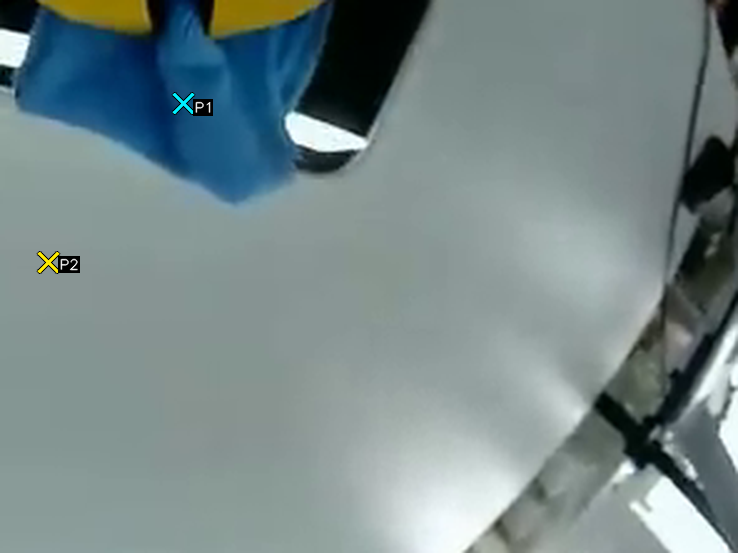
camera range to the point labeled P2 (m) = 0.138
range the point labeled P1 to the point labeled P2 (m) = 0.072
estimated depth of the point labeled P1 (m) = 0.108
